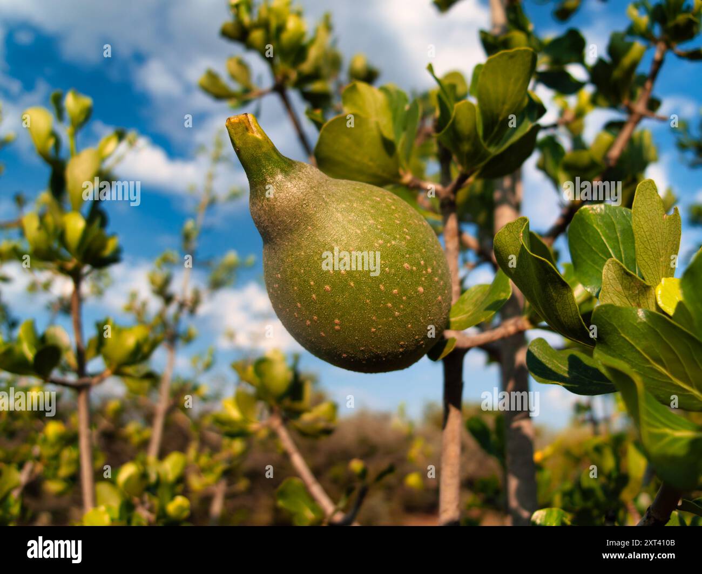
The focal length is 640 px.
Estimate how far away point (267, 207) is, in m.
0.180
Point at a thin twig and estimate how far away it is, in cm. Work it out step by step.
Pixel: (450, 360)
Endpoints: (447, 149), (450, 523)
Size in pixels = √((450 − 447)² + (523 − 149)²) = 374 px
Physical size ≈ 12.4 cm
Depth = focal length × physical size ÷ size in pixels = 640 × 12.4 ÷ 374 = 21.2 cm
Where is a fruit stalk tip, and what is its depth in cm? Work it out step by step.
Pixel: (252, 145)
Endpoints: (231, 116), (278, 168)
Size in pixels = √((278 − 231)² + (168 − 116)²) = 70 px
Physical size ≈ 2.0 cm
Depth = focal length × physical size ÷ size in pixels = 640 × 2.0 ÷ 70 = 18.3 cm
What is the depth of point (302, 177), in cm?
18.4
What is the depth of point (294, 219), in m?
0.178
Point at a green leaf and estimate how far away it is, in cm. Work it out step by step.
Pixel: (540, 280)
Endpoints: (503, 227), (587, 345)
Size in pixels = √((587 − 503)² + (345 − 227)²) = 145 px
Physical size ≈ 3.5 cm
Depth = focal length × physical size ÷ size in pixels = 640 × 3.5 ÷ 145 = 15.4 cm
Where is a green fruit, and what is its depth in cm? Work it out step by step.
Pixel: (343, 261)
Endpoints: (227, 120), (423, 354)
Size in pixels = √((423 − 227)² + (354 − 120)²) = 305 px
Physical size ≈ 8.6 cm
Depth = focal length × physical size ÷ size in pixels = 640 × 8.6 ÷ 305 = 18.0 cm
